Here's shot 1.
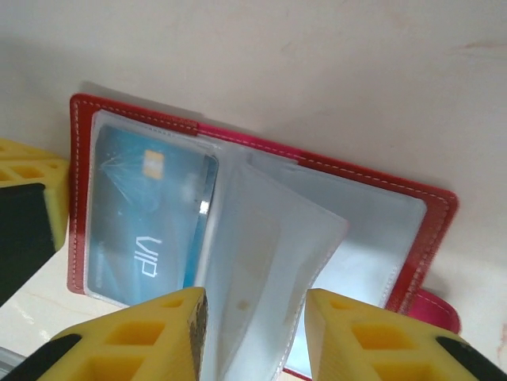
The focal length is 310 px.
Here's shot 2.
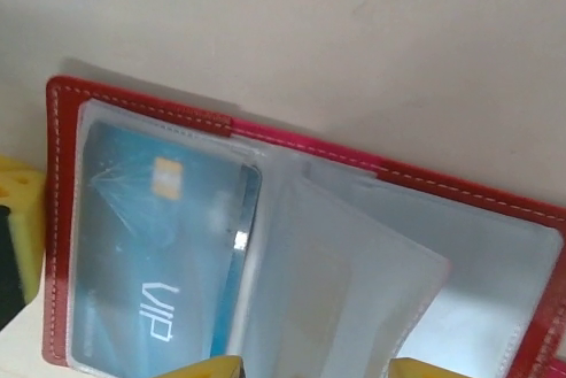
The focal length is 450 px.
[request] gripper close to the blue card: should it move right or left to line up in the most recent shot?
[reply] left
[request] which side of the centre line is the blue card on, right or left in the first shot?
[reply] left
